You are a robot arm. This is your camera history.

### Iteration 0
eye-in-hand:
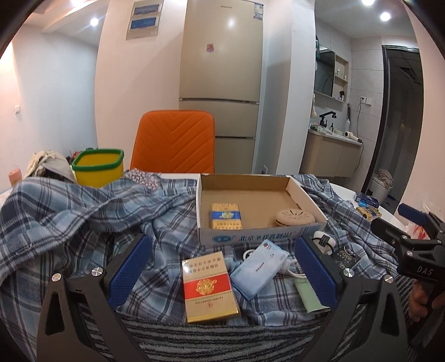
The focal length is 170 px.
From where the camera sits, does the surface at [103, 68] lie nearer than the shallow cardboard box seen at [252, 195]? no

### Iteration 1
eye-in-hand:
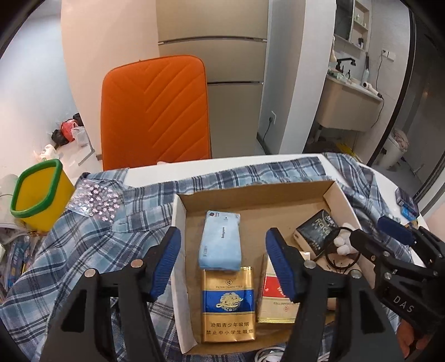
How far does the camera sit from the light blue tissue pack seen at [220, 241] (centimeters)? 18.0
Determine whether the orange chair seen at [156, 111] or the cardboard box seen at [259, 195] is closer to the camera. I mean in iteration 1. cardboard box
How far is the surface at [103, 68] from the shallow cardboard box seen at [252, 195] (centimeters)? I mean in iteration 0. 177.0
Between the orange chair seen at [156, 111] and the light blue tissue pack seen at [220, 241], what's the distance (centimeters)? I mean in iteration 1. 39.5
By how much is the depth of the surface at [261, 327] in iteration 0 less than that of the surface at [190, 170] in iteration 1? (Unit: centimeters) 17.7
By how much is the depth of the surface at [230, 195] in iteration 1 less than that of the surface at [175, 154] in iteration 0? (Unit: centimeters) 45.6
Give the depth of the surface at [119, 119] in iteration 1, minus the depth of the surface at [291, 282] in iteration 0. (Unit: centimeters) 22.1
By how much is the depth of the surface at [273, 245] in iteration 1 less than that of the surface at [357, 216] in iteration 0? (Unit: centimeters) 19.4
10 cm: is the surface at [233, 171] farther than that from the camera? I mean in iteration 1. yes
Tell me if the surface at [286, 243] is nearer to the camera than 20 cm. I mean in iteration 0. no
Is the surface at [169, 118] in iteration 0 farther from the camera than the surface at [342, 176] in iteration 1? yes
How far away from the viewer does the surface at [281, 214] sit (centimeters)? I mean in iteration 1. 23.2
